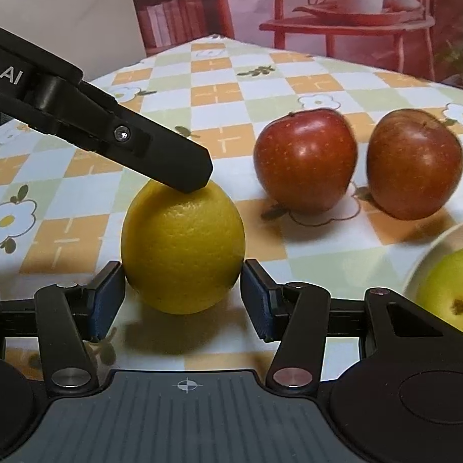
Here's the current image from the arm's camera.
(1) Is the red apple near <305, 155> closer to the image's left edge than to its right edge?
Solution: no
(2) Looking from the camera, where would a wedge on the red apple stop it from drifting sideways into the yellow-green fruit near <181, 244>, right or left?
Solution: left
